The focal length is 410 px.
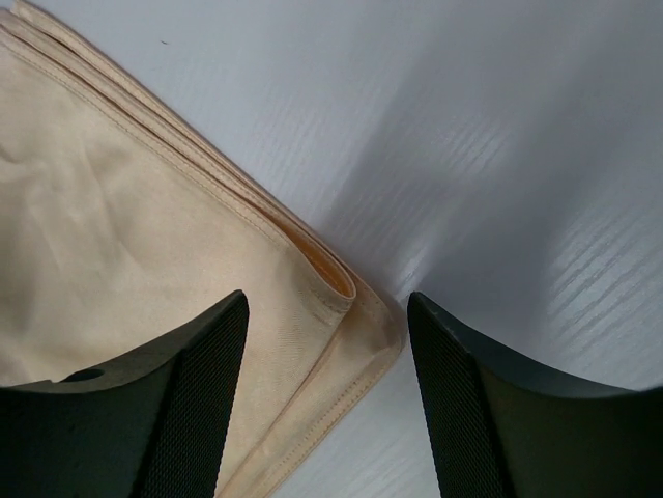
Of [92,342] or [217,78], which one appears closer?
[217,78]

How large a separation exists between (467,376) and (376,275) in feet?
0.259

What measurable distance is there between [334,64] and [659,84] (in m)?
0.097

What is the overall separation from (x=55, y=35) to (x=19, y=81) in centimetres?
3.8

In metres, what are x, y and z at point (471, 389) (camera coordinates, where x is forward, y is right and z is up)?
(0.076, 0.027, -0.027)

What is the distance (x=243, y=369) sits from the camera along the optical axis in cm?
19.2

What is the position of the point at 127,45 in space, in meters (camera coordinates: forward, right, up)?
(0.175, -0.088, 0.088)

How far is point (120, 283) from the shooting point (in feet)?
0.702

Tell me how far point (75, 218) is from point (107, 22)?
100mm

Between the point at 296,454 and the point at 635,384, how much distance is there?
0.469 feet

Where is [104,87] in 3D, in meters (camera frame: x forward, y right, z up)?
(0.185, -0.104, 0.073)

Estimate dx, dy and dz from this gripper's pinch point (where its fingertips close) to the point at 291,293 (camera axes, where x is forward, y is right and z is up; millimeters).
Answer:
(19, -13, -1)

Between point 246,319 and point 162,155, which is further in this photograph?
point 162,155

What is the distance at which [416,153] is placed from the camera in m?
0.139

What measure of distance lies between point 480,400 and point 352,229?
9.1 centimetres

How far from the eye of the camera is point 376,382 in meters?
0.166

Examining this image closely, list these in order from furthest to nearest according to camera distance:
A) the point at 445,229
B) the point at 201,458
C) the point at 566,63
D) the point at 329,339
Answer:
the point at 329,339, the point at 445,229, the point at 566,63, the point at 201,458

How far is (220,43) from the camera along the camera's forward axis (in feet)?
0.515

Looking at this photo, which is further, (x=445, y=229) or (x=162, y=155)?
(x=162, y=155)

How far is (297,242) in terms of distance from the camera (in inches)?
6.49

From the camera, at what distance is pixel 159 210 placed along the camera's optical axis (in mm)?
189

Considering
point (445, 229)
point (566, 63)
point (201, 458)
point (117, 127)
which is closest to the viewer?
point (201, 458)

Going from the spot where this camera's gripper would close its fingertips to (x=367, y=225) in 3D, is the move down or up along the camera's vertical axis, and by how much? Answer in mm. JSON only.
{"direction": "up", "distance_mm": 26}

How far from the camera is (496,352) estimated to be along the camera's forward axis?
88 mm

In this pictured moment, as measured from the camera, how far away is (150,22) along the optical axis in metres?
0.167

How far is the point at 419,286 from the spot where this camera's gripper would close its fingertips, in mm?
36

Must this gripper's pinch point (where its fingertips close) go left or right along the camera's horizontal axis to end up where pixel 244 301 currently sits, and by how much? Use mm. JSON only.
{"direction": "left", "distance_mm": 26}
